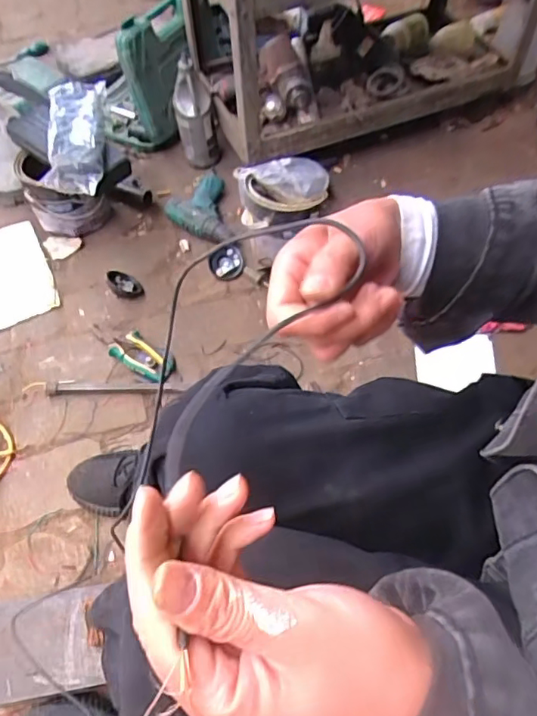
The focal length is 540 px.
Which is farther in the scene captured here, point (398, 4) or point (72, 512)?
point (398, 4)

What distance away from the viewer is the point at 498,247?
37.9 cm

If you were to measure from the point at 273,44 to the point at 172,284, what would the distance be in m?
0.594

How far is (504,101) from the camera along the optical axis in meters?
1.466

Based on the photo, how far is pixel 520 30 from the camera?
4.294 feet

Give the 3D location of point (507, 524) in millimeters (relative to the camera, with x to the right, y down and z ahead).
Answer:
(154, 107, 348)

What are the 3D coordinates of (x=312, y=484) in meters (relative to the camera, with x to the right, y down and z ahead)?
(0.032, 0.092, 0.390)

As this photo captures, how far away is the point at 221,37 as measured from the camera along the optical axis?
146.7cm

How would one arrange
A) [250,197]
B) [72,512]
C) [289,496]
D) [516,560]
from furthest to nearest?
1. [250,197]
2. [72,512]
3. [289,496]
4. [516,560]

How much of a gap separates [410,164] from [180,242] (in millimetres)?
608

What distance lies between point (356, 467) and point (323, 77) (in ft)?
3.644

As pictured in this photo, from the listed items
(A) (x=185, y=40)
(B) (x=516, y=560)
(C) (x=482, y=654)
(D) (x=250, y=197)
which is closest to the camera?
(C) (x=482, y=654)

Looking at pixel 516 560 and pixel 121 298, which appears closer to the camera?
pixel 516 560

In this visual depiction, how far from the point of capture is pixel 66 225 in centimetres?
108.0

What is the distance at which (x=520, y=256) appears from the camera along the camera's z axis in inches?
15.07

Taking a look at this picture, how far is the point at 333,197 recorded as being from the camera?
4.056 ft

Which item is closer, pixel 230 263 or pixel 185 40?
pixel 230 263

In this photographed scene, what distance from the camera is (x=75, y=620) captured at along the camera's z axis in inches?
27.27

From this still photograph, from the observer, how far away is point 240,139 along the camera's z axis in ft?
3.674

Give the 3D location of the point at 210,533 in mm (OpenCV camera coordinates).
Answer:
(-23, 70, 217)

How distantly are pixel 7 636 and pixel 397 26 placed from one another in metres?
1.515

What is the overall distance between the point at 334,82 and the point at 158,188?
0.482 meters

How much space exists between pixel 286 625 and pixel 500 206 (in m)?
0.329
